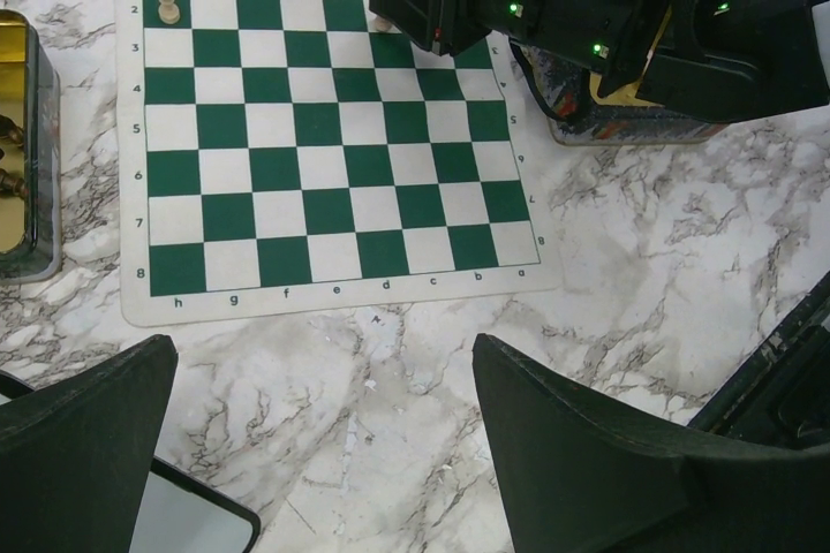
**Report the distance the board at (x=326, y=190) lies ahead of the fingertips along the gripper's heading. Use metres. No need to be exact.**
0.22

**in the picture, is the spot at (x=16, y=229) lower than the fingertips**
no

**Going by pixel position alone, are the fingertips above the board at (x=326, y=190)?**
no

